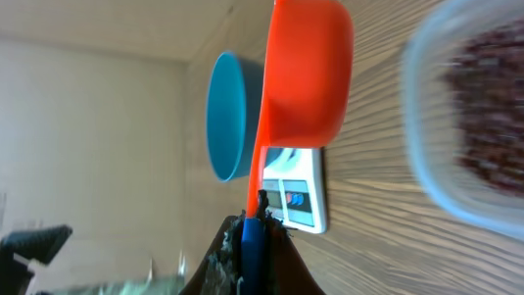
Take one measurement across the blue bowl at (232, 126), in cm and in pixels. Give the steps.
True size ≈ 15.5 cm
Edges: (224, 181), (239, 59)
Apparent size = √((239 − 224)² + (181 − 59)²) = 123 px
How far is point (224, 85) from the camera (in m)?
0.475
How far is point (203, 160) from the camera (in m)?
0.889
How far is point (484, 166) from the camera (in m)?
0.166
